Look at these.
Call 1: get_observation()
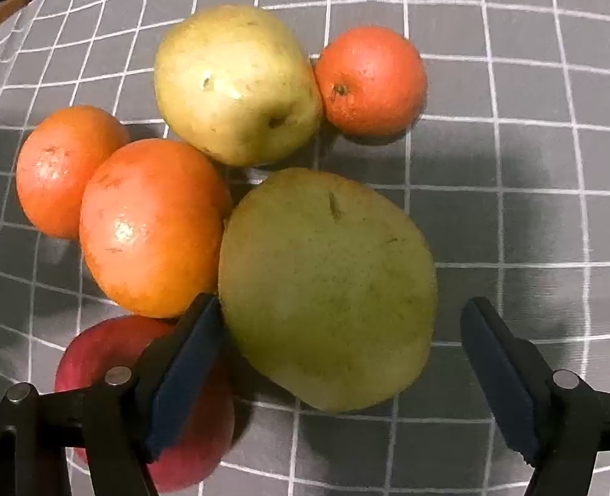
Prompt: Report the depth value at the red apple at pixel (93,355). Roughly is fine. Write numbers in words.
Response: One hundred six millimetres

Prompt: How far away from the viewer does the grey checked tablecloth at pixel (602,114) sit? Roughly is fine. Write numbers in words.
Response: One hundred thirty millimetres

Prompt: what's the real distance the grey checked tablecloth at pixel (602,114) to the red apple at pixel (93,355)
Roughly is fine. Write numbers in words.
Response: Two hundred thirty-two millimetres

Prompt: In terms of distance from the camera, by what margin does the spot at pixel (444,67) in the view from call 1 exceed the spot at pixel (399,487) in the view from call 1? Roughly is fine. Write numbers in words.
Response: Twenty-one millimetres

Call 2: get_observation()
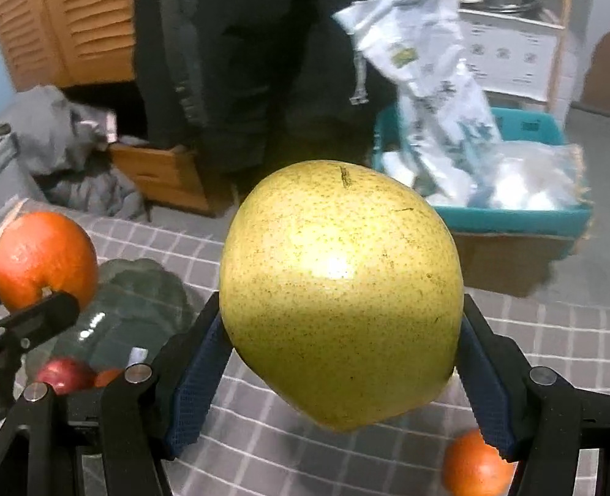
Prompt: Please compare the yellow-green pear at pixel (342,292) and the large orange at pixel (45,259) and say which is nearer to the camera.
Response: The yellow-green pear

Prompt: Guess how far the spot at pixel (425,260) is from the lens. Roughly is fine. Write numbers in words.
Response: Eighty-eight millimetres

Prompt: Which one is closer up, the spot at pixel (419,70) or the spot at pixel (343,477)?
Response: The spot at pixel (343,477)

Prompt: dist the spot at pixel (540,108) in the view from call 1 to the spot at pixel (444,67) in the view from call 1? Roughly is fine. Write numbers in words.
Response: Forty-nine millimetres

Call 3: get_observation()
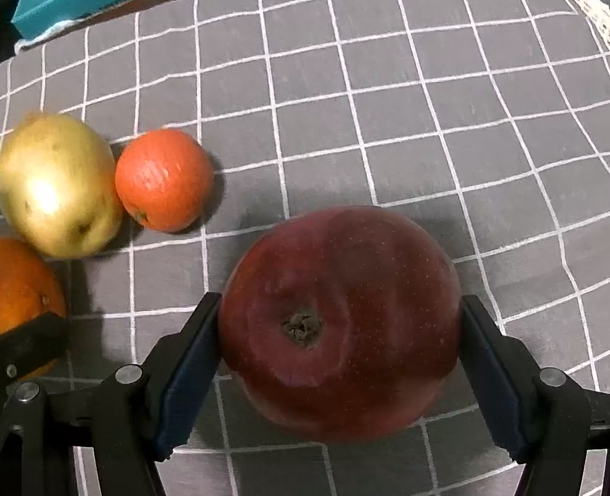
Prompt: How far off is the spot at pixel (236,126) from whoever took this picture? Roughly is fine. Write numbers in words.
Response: One hundred eighty-six millimetres

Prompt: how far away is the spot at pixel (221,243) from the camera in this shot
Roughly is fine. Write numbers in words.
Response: One hundred seventy-one millimetres

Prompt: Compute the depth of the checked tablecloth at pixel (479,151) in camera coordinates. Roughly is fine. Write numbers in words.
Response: One hundred sixty-five millimetres

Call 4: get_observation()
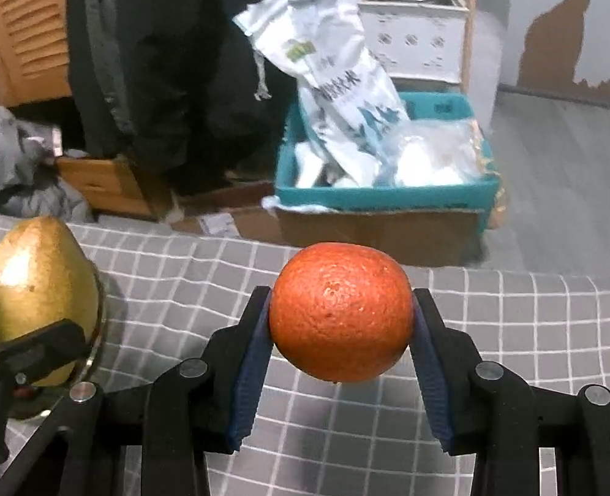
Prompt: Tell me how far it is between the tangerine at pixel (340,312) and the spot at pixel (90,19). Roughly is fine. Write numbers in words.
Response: Seven hundred fifteen millimetres

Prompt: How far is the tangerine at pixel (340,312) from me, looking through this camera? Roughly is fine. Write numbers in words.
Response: Ninety-five millimetres

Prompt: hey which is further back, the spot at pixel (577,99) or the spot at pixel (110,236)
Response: The spot at pixel (577,99)

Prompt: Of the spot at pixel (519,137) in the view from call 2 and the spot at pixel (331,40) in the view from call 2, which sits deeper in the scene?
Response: The spot at pixel (519,137) in the view from call 2

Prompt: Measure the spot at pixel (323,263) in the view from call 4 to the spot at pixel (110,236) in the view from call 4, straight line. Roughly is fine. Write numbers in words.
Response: Four hundred eighty-one millimetres

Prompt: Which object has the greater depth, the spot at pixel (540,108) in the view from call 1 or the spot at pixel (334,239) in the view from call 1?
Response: The spot at pixel (540,108) in the view from call 1

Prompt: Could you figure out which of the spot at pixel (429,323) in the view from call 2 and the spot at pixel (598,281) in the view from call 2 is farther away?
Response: The spot at pixel (598,281) in the view from call 2

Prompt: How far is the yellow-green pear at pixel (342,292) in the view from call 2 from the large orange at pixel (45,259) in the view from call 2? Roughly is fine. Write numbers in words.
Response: One hundred forty-eight millimetres

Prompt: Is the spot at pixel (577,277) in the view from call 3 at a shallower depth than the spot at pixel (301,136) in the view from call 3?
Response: Yes

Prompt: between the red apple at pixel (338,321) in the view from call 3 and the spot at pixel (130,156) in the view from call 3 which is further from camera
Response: The spot at pixel (130,156) in the view from call 3

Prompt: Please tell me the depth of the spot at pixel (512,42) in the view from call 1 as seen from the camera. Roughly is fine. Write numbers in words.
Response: One hundred forty-two millimetres

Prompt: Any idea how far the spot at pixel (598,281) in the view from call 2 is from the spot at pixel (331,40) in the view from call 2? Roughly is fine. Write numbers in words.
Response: Eight hundred forty-four millimetres

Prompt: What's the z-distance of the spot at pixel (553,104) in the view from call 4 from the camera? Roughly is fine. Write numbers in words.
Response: One thousand three hundred one millimetres

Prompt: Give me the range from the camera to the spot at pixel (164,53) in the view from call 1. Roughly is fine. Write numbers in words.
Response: One hundred twenty millimetres

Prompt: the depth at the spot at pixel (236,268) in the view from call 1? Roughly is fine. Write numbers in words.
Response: One hundred five millimetres

